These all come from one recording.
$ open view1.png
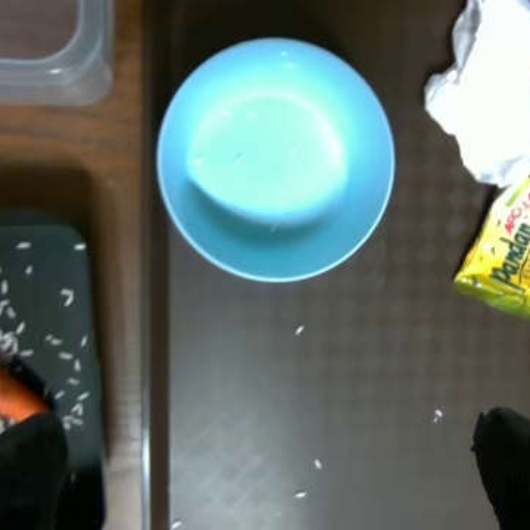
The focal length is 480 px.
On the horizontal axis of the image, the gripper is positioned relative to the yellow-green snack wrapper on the left.
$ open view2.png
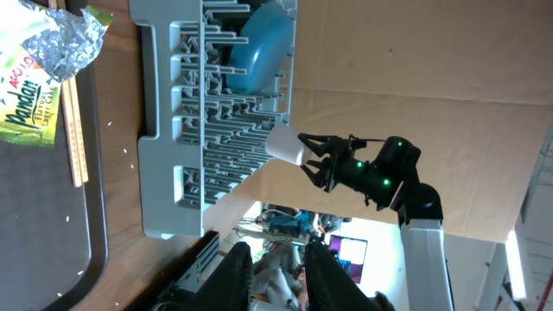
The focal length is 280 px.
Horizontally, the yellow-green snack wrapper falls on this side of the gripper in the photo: left
